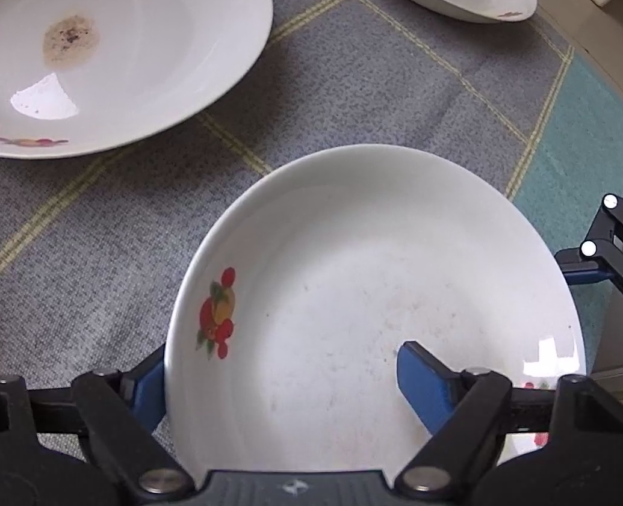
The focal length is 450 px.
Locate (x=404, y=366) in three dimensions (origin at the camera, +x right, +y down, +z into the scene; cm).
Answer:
(3.1, 3.8, 14.6)

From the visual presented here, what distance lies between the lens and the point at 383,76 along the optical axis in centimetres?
24.0

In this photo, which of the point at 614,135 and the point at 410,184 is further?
the point at 614,135

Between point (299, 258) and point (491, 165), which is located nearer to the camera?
point (299, 258)

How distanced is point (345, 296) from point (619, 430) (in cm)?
11.5

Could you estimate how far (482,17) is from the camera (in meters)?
0.25

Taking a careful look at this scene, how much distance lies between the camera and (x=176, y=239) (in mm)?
176

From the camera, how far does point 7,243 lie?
0.15 meters

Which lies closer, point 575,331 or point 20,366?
point 20,366

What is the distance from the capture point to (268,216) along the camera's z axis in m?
0.16

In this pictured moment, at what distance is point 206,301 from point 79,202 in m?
0.08

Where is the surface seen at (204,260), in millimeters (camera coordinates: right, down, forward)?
(-33, 3, 137)

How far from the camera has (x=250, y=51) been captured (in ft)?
0.58

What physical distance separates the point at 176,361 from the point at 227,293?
0.102ft

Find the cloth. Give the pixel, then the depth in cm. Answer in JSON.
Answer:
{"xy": [71, 222], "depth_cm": 16.5}

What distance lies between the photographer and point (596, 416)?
0.08 m

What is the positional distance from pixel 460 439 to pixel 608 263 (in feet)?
0.51

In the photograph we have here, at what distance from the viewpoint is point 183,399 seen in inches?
4.94
